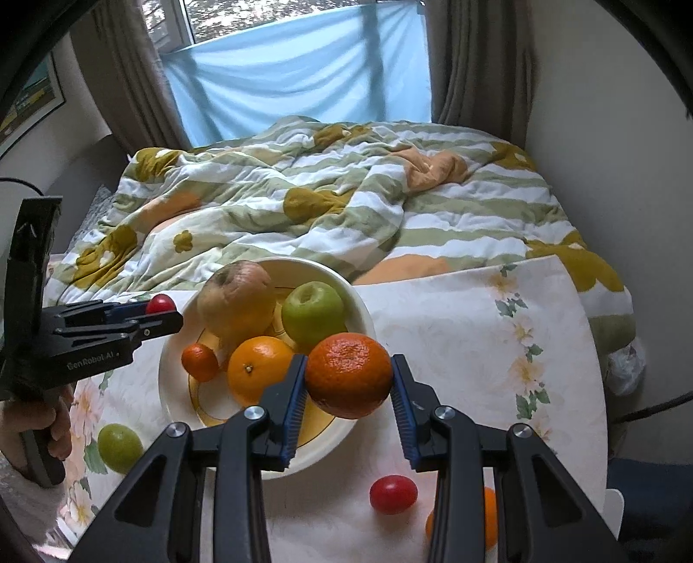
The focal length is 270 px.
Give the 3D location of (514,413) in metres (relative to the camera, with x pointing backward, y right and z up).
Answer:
(-0.173, 0.139, -0.098)

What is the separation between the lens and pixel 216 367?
0.21 metres

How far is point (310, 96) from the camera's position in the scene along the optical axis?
103.0 centimetres

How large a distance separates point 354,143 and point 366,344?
88.7 cm

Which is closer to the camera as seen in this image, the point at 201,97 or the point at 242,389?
the point at 242,389

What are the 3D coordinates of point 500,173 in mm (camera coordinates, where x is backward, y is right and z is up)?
(-644, 465, 372)

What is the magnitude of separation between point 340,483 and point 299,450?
0.04 m

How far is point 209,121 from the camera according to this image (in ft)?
3.60

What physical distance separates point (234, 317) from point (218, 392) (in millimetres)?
79

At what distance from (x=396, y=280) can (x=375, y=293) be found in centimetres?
16.9

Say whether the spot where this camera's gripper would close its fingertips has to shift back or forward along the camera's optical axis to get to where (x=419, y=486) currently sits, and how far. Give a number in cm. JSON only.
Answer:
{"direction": "forward", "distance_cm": 2.7}

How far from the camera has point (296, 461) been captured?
153 millimetres

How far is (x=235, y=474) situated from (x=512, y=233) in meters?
0.62

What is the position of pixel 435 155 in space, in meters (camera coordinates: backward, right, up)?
(-0.692, 0.269, 0.426)

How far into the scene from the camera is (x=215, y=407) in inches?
7.96

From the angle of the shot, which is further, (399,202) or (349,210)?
(399,202)

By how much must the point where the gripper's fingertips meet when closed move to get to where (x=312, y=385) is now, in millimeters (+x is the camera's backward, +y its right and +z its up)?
(30, -15, 2)

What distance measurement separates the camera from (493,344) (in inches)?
8.29

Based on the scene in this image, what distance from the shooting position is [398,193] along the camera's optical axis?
0.60m

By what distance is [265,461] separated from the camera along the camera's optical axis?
6.1 centimetres

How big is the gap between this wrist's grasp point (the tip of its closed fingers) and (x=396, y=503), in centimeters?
10.6

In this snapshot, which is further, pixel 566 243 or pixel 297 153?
pixel 297 153

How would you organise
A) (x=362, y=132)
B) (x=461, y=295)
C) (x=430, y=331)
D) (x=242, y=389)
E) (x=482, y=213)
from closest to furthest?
(x=242, y=389)
(x=430, y=331)
(x=461, y=295)
(x=482, y=213)
(x=362, y=132)

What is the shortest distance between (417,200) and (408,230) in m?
0.12

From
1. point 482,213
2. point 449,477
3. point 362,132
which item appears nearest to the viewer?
point 449,477

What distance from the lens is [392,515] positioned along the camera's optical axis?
5.69 inches

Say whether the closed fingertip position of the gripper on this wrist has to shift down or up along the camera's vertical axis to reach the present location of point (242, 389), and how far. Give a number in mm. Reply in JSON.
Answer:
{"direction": "down", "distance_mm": 29}
